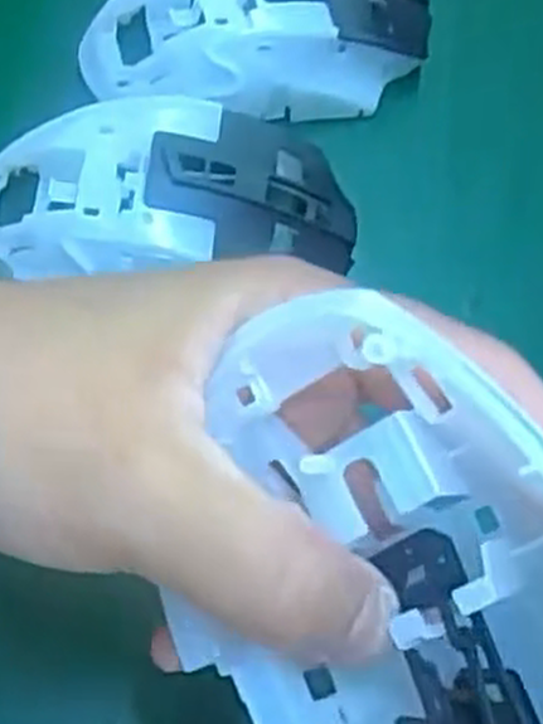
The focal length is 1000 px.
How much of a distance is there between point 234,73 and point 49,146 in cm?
6.5

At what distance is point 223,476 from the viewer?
160 millimetres

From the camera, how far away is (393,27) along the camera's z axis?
33.4 centimetres

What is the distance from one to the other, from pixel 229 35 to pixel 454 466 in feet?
0.60

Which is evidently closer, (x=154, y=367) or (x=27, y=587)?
(x=154, y=367)

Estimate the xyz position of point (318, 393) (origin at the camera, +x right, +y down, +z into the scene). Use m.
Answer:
(0.008, 0.005, 0.184)

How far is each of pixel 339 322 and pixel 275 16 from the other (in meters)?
0.18

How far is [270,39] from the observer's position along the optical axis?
1.012 ft

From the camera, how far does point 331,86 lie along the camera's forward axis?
324 mm

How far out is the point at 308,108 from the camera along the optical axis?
1.073ft

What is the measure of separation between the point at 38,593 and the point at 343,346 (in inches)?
5.26

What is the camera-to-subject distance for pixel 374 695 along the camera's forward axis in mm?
181

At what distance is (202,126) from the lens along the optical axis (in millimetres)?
287

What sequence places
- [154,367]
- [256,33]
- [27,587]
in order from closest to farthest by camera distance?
[154,367], [27,587], [256,33]

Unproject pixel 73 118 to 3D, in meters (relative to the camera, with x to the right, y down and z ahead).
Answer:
(-0.058, -0.072, 0.287)

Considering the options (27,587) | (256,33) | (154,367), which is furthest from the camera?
(256,33)

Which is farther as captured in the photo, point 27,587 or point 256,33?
point 256,33

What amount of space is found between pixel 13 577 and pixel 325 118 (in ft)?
0.57

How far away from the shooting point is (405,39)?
1.096 ft

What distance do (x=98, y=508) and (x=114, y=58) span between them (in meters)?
0.21

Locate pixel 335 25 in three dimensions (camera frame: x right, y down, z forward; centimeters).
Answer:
(2.0, -10.6, 31.1)

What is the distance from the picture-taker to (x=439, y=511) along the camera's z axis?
7.07 inches
